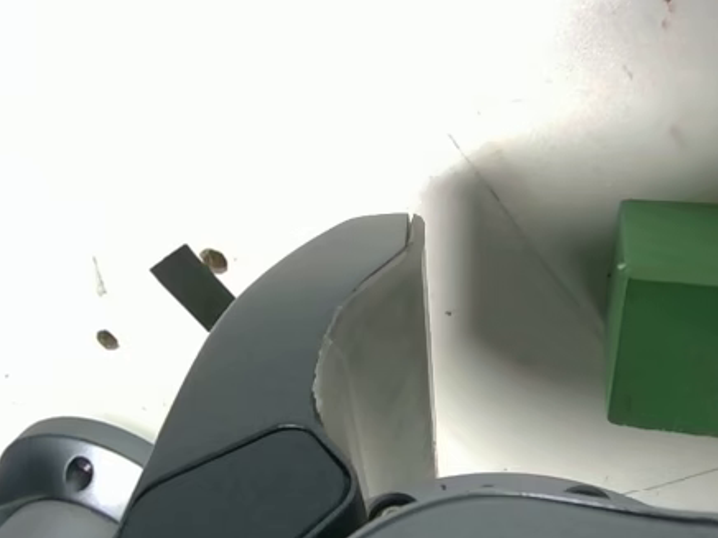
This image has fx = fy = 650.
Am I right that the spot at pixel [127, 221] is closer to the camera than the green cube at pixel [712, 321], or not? No.
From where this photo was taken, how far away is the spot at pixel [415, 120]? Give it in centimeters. 16.5cm.
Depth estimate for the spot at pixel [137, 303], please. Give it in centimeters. 22.8cm.
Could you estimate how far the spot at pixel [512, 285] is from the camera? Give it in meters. 0.180m.
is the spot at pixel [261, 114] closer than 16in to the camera Yes.
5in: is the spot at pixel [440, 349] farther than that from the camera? Yes.
